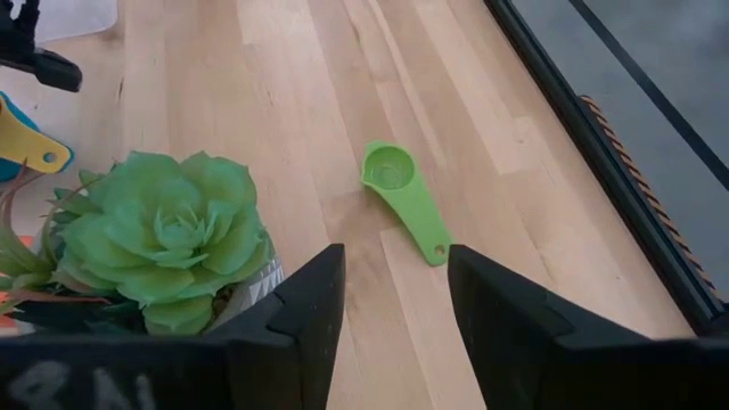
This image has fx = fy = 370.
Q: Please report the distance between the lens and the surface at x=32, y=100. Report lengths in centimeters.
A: 41.4cm, roughly.
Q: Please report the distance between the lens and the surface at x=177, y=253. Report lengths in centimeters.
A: 17.8cm, roughly.
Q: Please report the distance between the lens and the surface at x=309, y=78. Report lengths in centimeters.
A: 44.5cm, roughly.
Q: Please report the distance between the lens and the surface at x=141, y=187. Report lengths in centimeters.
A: 18.4cm, roughly.
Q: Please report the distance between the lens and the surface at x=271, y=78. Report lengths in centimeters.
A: 44.3cm, roughly.
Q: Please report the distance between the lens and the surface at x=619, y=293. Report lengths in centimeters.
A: 33.5cm, roughly.
